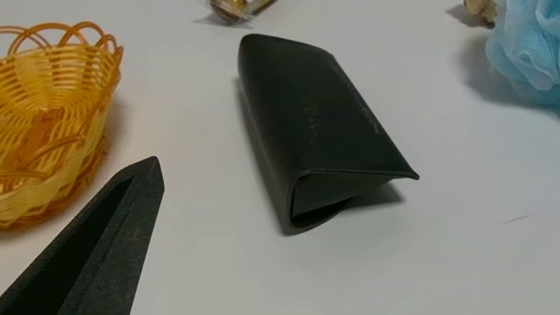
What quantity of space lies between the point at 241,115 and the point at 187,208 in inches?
4.12

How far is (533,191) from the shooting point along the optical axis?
0.974 ft

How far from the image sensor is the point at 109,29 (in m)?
0.53

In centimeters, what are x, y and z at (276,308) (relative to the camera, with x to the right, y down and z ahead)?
(-0.1, 6.8, 23.6)

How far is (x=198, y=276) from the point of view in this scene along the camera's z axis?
256 millimetres

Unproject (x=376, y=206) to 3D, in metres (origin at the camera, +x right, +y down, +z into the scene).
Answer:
(0.054, 0.027, 0.291)

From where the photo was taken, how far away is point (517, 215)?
0.919ft

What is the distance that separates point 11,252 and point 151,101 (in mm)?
163

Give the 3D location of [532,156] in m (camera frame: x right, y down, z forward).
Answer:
(0.160, -0.001, 0.327)

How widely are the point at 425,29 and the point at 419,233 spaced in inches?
11.11

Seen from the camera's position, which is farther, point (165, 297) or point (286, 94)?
point (286, 94)

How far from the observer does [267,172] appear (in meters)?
0.32

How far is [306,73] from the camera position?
34.9cm

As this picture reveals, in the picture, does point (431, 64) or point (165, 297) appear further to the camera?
point (431, 64)

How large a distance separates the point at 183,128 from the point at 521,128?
0.755 ft

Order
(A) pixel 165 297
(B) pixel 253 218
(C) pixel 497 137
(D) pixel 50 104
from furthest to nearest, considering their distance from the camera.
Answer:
(D) pixel 50 104 > (C) pixel 497 137 > (B) pixel 253 218 > (A) pixel 165 297

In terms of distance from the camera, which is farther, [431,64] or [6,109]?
[431,64]

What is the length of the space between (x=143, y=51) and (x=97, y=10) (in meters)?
0.12

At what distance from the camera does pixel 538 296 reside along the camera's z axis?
23.4 cm

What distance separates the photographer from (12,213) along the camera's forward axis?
26.9cm

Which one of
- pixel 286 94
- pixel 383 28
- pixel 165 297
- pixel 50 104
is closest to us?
pixel 165 297

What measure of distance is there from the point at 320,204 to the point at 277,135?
0.05 m

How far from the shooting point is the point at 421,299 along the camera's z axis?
0.774ft
